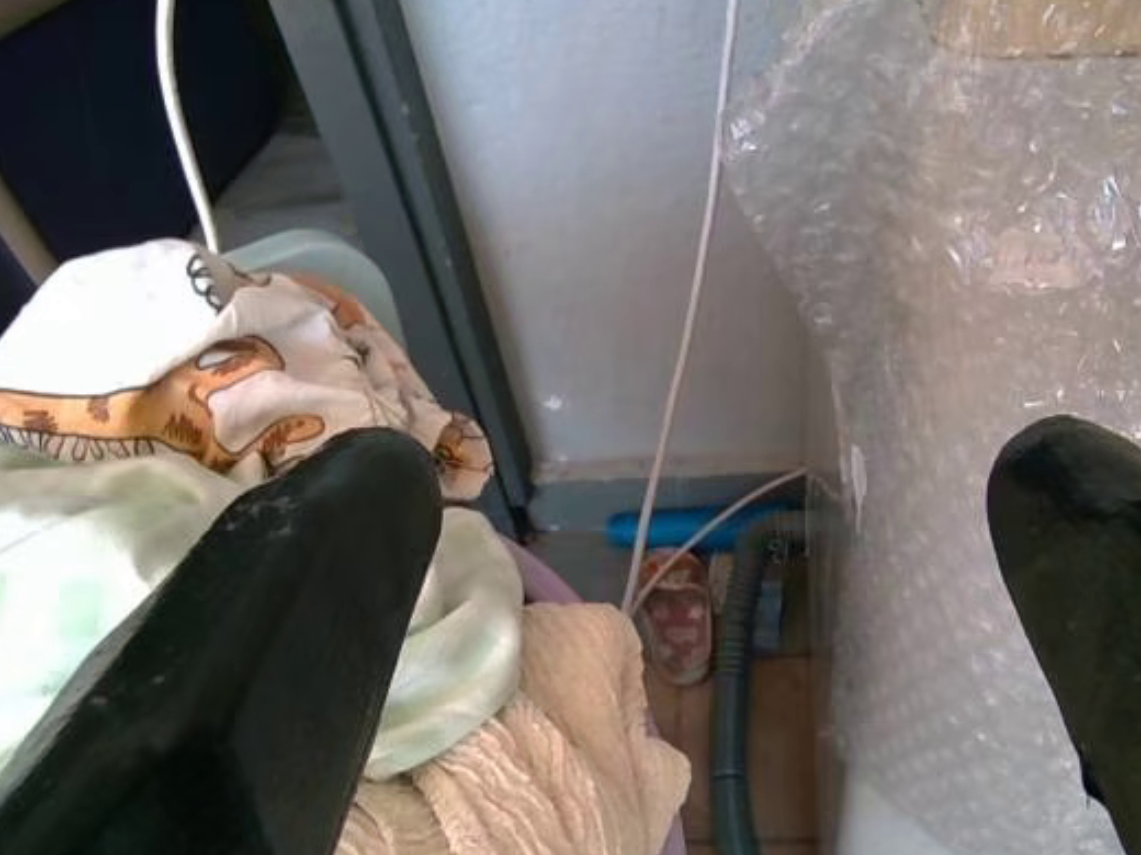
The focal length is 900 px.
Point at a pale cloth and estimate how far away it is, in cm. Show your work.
Pixel: (152, 349)
Endpoints: (220, 472), (244, 271)
Apparent span = √((244 - 220)² + (472 - 271)²) = 202 px
Actual span ≈ 6.3 cm
Distance = focal length · actual span / apparent span = 900 · 6.3 / 202 = 28.1 cm
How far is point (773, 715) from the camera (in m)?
0.871
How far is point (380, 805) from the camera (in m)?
0.211
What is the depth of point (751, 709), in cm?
88.5
